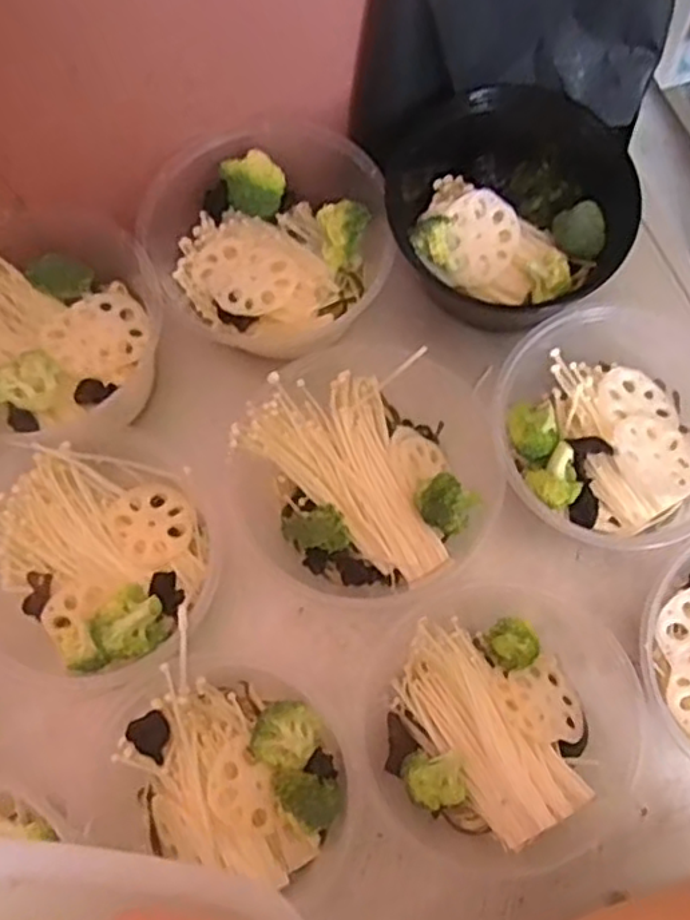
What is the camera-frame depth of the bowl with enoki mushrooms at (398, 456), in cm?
50.4
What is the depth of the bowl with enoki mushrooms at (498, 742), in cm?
48.4
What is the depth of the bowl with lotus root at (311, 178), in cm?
53.9
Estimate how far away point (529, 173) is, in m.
0.51
